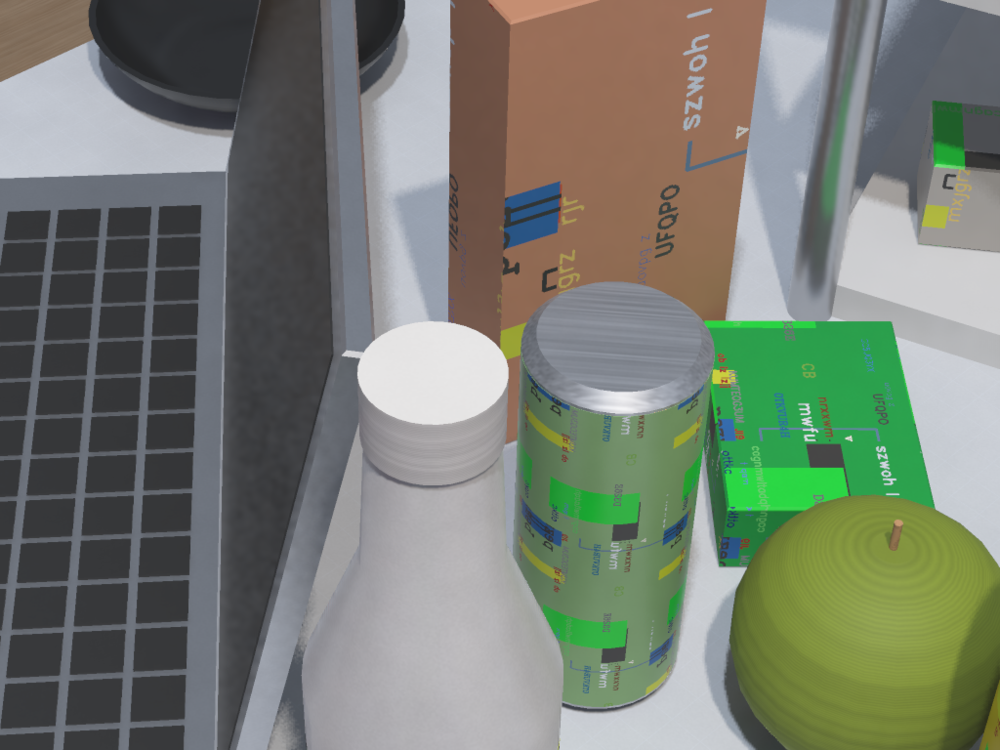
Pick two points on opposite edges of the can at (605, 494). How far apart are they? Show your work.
Real size ~ 5.2 cm
Opposite edges: (514, 491), (697, 498)
Size in the image = sqrt((697 - 514)**2 + (498 - 491)**2) = 183 px
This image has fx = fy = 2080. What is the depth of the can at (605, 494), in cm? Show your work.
Distance from the camera = focal length * real size / size in the image = 2080 * 5.2 / 183 = 59.1 cm
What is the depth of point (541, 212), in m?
0.660
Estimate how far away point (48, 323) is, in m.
0.746
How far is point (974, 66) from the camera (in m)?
0.872
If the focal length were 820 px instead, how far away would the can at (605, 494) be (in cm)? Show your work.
Distance from the camera = focal length * real size / size in the image = 820 * 5.2 / 183 = 23.3 cm
